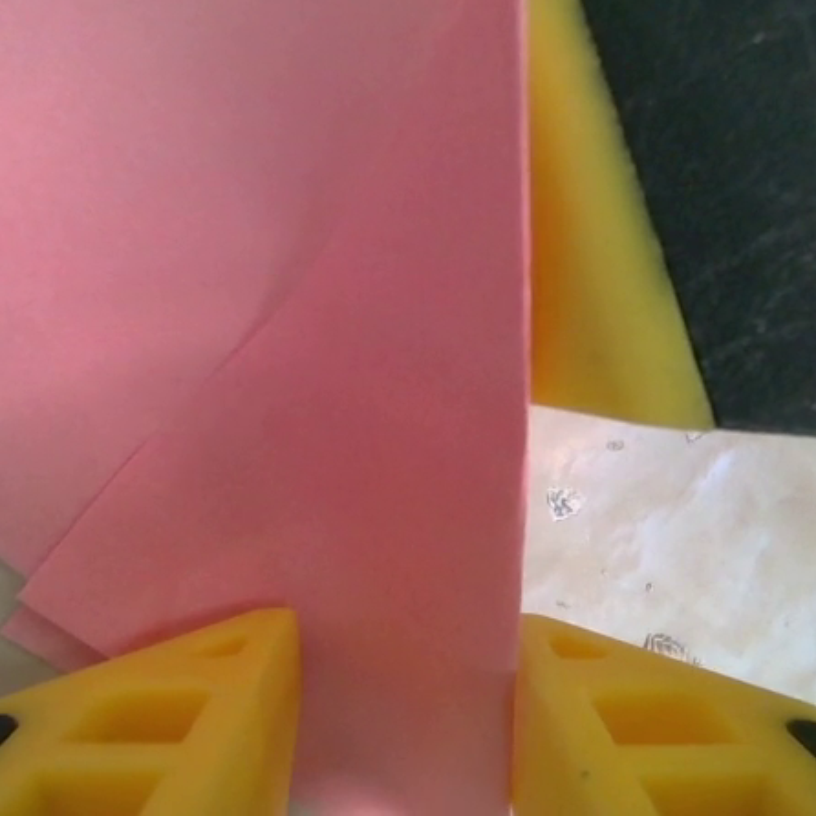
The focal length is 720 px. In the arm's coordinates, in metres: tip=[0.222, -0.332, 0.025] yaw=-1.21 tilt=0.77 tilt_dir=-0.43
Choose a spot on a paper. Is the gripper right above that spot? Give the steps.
Paper: pixel (339, 478)
Going straight down, the gripper lands at: (400, 645)
Error right in the image ~ -0.010 m
Error up in the image ~ 0.022 m
Image right, in the arm's axes = (cos(yaw), sin(yaw)) = (cos(-1.21), sin(-1.21)) = (0.353, -0.936)
Image up, in the arm's axes = (-sin(yaw), cos(yaw)) = (0.936, 0.353)
Move = error right * image right + error up * image up = -0.010 * (0.353, -0.936) + 0.022 * (0.936, 0.353) = (0.017, 0.017) m
Goal = tip + move = (0.222, -0.332) + (0.017, 0.017) = (0.239, -0.315) m
Distance to move = sqrt(0.017**2 + 0.017**2) = 0.024 m
Lined up (within 0.02 m)? 0.024 >= 0.02, so no
